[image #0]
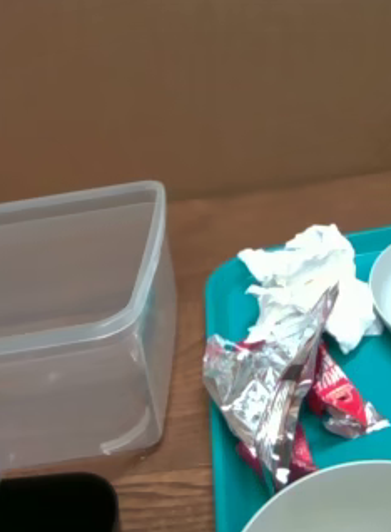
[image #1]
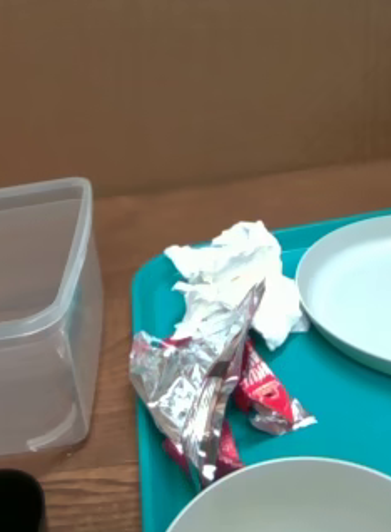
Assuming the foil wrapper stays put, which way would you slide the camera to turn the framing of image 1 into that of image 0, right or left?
Left

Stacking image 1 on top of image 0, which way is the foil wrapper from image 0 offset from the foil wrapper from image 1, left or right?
Right

